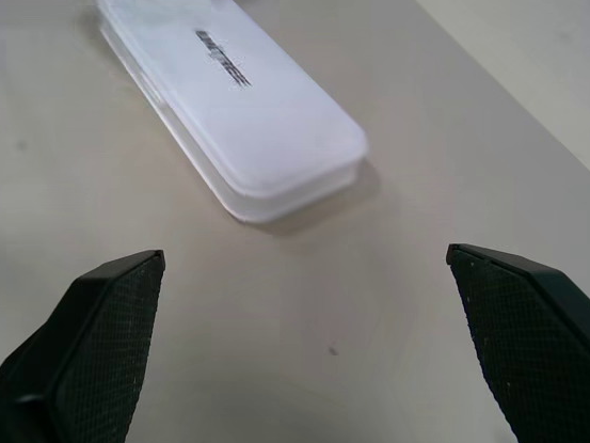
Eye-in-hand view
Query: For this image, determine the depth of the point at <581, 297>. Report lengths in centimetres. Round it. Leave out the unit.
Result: 7
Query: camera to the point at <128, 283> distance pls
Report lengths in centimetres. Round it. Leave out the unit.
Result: 8
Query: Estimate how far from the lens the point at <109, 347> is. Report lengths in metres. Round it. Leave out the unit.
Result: 0.07
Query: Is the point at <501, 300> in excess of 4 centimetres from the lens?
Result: yes
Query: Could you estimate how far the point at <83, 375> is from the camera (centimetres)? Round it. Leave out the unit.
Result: 6
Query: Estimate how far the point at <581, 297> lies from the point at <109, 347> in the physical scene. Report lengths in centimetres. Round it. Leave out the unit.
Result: 8
